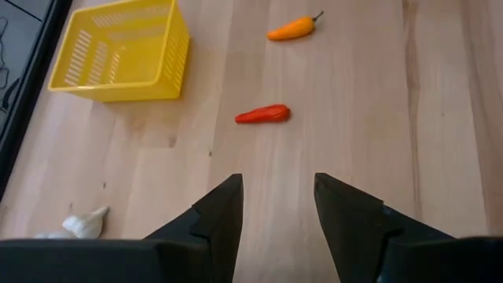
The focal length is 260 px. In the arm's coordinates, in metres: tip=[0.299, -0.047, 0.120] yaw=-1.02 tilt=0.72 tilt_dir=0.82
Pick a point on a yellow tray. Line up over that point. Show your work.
Yellow tray: pixel (122, 55)
Spot straight below the gripper: (299, 211)
Error right in the picture ~ -0.226 m
Error up in the picture ~ 0.213 m
Picture right, in the arm's axes = (cos(yaw), sin(yaw)) = (cos(-1.02), sin(-1.02)) = (0.523, -0.852)
Picture up, in the arm's axes = (-sin(yaw), cos(yaw)) = (0.852, 0.523)
Move = error right * picture right + error up * picture up = -0.226 * (0.523, -0.852) + 0.213 * (0.852, 0.523) = (0.063, 0.304) m
Target = tip + move = (0.299, -0.047) + (0.063, 0.304) = (0.362, 0.257) m
Length of the move = sqrt(0.063**2 + 0.304**2) = 0.310 m
Lined up already (within 0.02 m)? 0.310 >= 0.02, so no
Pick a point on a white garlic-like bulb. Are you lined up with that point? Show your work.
White garlic-like bulb: pixel (84, 225)
Spot straight below the gripper: (299, 211)
Error right in the picture ~ -0.215 m
Error up in the picture ~ -0.010 m
Picture right, in the arm's axes = (cos(yaw), sin(yaw)) = (cos(-1.02), sin(-1.02)) = (0.523, -0.852)
Picture up, in the arm's axes = (-sin(yaw), cos(yaw)) = (0.852, 0.523)
Move = error right * picture right + error up * picture up = -0.215 * (0.523, -0.852) + (-0.010) * (0.852, 0.523) = (-0.121, 0.178) m
Target = tip + move = (0.299, -0.047) + (-0.121, 0.178) = (0.178, 0.131) m
Length of the move = sqrt((-0.121)**2 + 0.178**2) = 0.215 m
Lined up (within 0.02 m)? 0.215 >= 0.02, so no
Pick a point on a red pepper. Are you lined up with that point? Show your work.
Red pepper: pixel (275, 113)
Spot straight below the gripper: (299, 211)
Error right in the picture ~ -0.017 m
Error up in the picture ~ 0.093 m
Picture right, in the arm's axes = (cos(yaw), sin(yaw)) = (cos(-1.02), sin(-1.02)) = (0.523, -0.852)
Picture up, in the arm's axes = (-sin(yaw), cos(yaw)) = (0.852, 0.523)
Move = error right * picture right + error up * picture up = -0.017 * (0.523, -0.852) + 0.093 * (0.852, 0.523) = (0.070, 0.063) m
Target = tip + move = (0.299, -0.047) + (0.070, 0.063) = (0.369, 0.016) m
Length of the move = sqrt(0.070**2 + 0.063**2) = 0.094 m
Lined up (within 0.02 m)? 0.094 >= 0.02, so no
